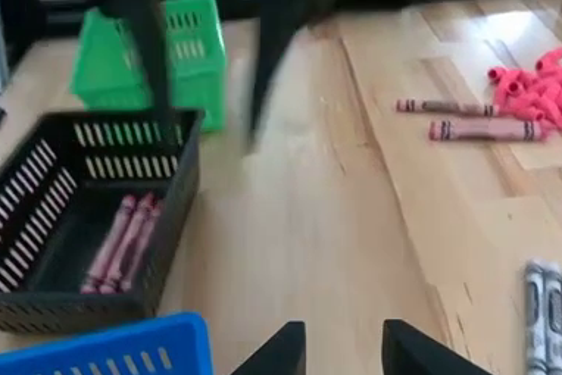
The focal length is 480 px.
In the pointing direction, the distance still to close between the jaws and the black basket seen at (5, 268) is 15.1 centimeters.
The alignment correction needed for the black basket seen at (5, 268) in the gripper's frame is 17.9 centimeters left and 4.5 centimeters down.
